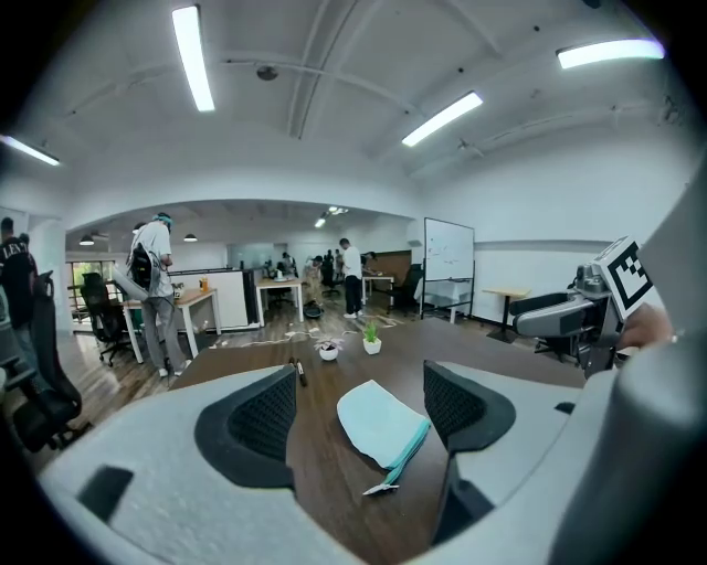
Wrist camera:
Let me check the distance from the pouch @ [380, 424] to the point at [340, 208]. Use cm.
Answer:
Close to 324.2 centimeters.
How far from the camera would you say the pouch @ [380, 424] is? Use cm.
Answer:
The camera is 27.5 centimeters from the pouch @ [380, 424].
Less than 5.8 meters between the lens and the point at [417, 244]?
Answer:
yes
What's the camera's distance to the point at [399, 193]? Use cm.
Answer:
That's 336.5 centimeters.
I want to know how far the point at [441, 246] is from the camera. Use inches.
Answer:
Estimated at 89.7 inches.
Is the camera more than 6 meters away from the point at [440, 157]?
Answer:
no
